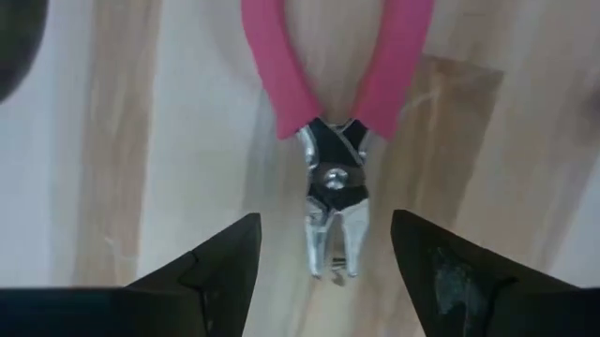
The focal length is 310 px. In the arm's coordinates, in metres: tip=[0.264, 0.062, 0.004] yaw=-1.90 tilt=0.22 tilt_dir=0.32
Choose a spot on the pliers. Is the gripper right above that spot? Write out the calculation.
Pliers: at (335, 178)
Spot straight below the gripper: (330, 219)
Gap right in the image ~ 0.002 m
Gap up in the image ~ 0.016 m
Image right, in the arm's axes = (cos(yaw), sin(yaw)) = (cos(-1.90), sin(-1.90)) = (-0.323, -0.946)
Image up, in the arm's axes = (-sin(yaw), cos(yaw)) = (0.946, -0.323)
Move = gap right * image right + gap up * image up = 0.002 * (-0.323, -0.946) + 0.016 * (0.946, -0.323) = (0.014, -0.007) m
New position = tip + move = (0.264, 0.062) + (0.014, -0.007) = (0.278, 0.055) m
Distance to move = sqrt(0.014**2 + (-0.007)**2) = 0.016 m
Lined up (within 0.02 m)? 0.016 < 0.02, so yes
